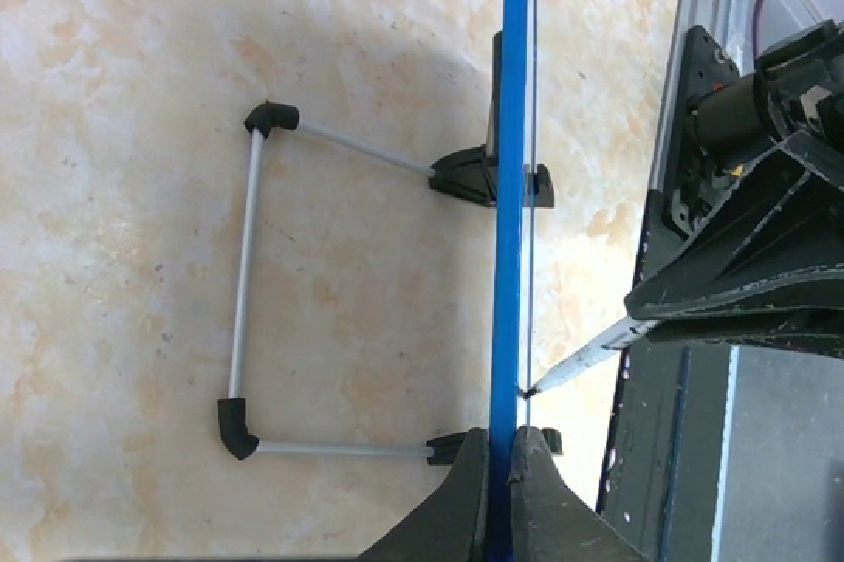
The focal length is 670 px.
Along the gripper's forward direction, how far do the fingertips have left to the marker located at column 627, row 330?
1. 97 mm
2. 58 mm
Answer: 1. 97 mm
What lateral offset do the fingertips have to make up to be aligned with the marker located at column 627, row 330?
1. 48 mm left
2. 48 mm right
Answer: 2. 48 mm right
